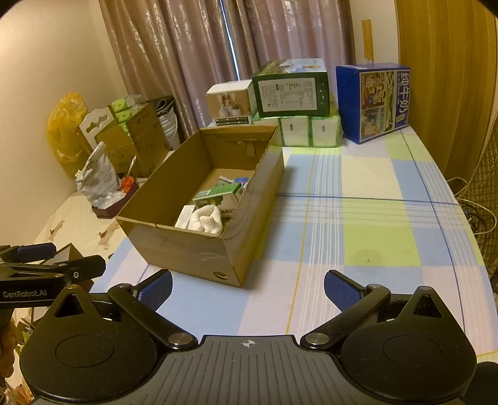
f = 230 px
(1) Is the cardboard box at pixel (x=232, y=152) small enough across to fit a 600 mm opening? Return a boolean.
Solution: true
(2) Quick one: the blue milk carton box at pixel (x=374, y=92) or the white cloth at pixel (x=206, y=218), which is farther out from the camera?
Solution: blue milk carton box
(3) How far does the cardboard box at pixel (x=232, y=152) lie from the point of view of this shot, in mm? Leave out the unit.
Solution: 588
